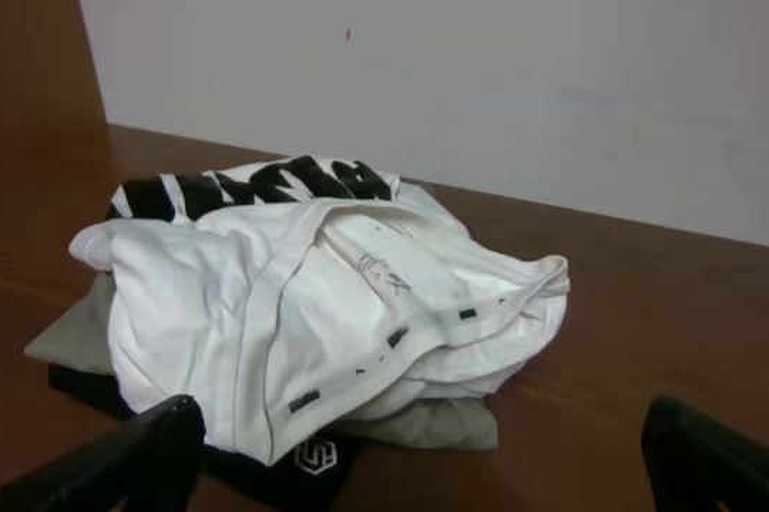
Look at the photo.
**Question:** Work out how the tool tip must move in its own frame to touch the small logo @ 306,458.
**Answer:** 5.6cm left, then 12.5cm down, then 9.6cm forward.

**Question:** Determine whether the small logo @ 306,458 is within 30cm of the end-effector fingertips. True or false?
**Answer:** True.

